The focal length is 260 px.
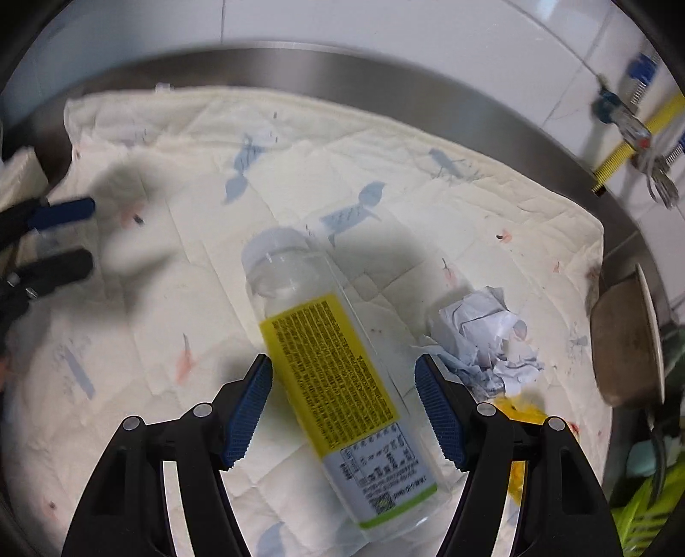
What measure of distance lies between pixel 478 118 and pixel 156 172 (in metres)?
0.304

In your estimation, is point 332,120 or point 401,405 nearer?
point 401,405

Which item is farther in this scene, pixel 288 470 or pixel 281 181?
pixel 281 181

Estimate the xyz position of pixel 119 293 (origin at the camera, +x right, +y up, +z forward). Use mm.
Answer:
(-160, -1, 140)

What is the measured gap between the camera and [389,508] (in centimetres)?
7.6

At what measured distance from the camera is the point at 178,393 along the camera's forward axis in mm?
127

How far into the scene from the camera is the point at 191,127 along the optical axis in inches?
6.94

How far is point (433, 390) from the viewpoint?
3.70 inches

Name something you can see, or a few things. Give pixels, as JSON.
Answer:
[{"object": "clear plastic bottle", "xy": [326, 360]}, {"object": "yellow wrapper", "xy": [520, 418]}]

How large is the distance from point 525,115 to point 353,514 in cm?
33.7

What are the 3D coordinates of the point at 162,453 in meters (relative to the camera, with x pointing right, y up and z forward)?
(-0.058, -0.052, 0.058)

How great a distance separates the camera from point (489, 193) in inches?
9.25

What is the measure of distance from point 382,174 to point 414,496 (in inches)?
9.54

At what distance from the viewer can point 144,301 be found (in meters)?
0.144

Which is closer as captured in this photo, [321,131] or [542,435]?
[542,435]

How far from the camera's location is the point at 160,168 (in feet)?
0.617

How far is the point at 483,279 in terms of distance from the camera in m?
0.209

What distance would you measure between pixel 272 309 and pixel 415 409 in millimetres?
109
